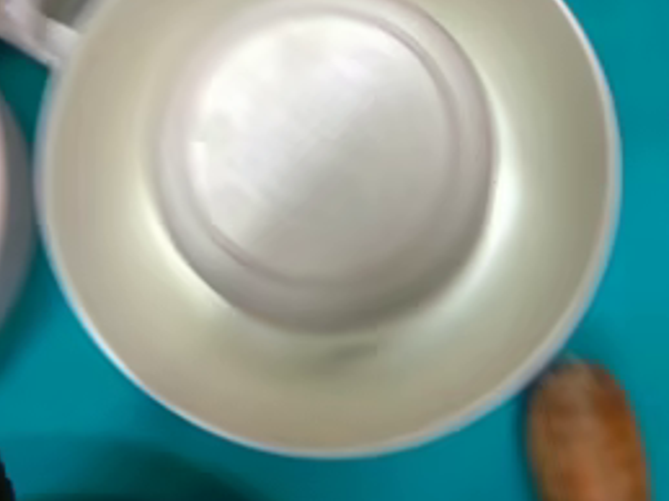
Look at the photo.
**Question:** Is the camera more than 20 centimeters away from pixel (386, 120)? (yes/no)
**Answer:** No

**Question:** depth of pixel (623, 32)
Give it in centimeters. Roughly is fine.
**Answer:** It's roughly 22 centimeters from the lens.

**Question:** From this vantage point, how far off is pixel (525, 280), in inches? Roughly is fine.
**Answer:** About 7 inches.

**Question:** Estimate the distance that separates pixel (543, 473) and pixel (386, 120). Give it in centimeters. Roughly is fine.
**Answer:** About 10 centimeters, straight-line.

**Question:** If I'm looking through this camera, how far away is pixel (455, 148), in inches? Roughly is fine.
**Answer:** I'd say 5 inches.

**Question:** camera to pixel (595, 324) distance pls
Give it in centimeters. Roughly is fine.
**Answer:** 21 centimeters or so.

